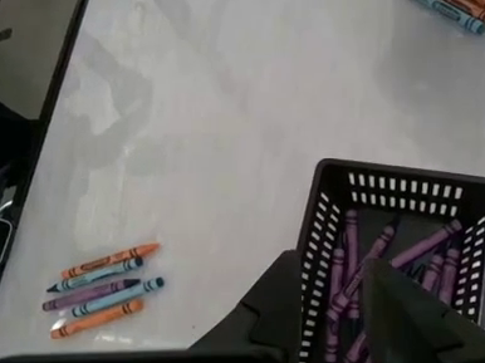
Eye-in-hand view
Q1. What's the spacing between the jaw tips and the teal-blue crayon located at (451,13)?
A1. 12.4 in

Q2. Under 7 in from my fingertips to the orange crayon located at (103,317)?
A2. No

Q3. How far is the black basket located at (424,197) displaced sideways from the gripper fingers?
A3. 3.0 in right

